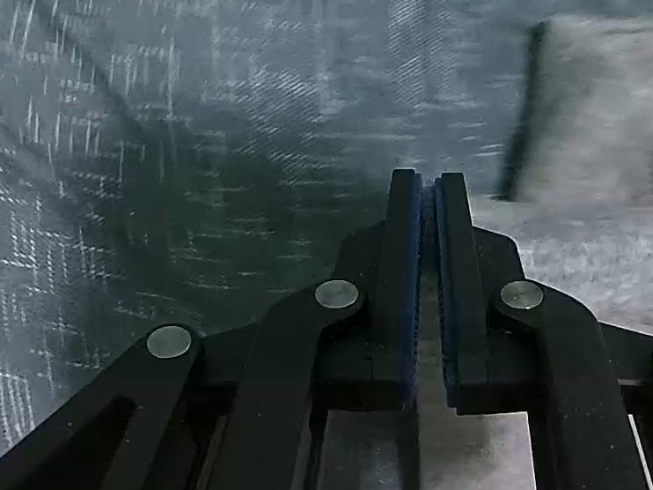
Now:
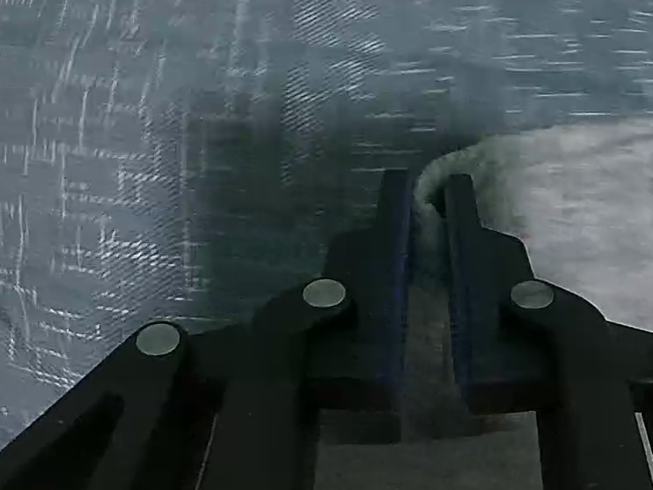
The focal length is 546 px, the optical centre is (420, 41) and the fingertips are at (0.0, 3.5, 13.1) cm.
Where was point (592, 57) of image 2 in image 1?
out of view
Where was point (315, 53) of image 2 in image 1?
out of view
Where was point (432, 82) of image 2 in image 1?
out of view
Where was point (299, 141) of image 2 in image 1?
[401, 5]
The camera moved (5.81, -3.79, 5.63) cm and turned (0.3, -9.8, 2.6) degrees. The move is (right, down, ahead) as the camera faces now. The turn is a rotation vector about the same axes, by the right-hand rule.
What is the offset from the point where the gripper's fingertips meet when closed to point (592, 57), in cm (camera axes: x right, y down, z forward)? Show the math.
In image 1: out of view, so can't triangulate
Estimated depth ≈ 17.6 cm
Right of the camera ≈ 5.8 cm
Down from the camera ≈ 0.6 cm
Offset = (right, down, depth) - fingertips = (5.8, 0.6, 17.6) - (0.0, 3.5, 13.1) = (5.8, -2.9, 4.5) cm
Between the fingers? no
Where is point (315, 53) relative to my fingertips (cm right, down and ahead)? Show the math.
In image 1: out of view, so can't triangulate
Estimated depth ≈ 15.1 cm
Right of the camera = (x - centre x) · depth / focal length = (315 - 420) · 15.1 / 546 = -2.9 cm
Down from the camera = (y - centre y) · depth / focal length = (53 - 41) · 15.1 / 546 = 0.3 cm
Offset = (right, down, depth) - fingertips = (-2.9, 0.3, 15.1) - (0.0, 3.5, 13.1) = (-2.9, -3.2, 2.0) cm
Between the fingers? no
